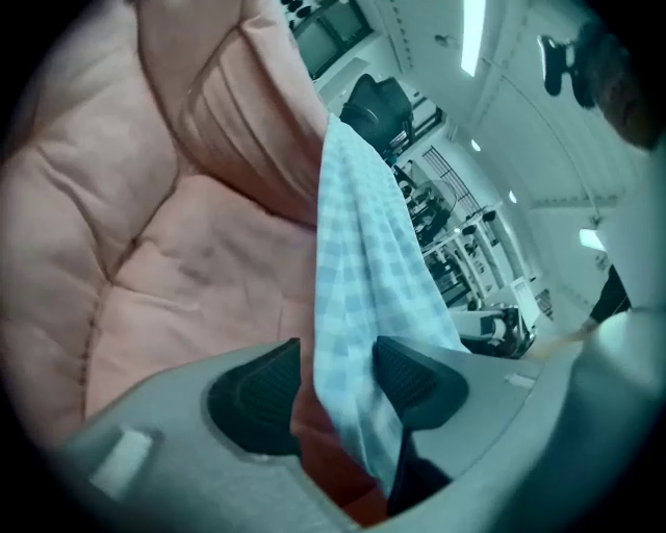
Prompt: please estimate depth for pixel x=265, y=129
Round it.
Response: approximately 14 cm

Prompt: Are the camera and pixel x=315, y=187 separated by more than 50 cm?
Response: no

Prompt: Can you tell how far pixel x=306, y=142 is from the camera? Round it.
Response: approximately 16 cm

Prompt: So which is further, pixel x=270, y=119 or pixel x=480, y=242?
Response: pixel x=480, y=242

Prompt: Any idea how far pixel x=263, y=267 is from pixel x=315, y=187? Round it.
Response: approximately 13 cm

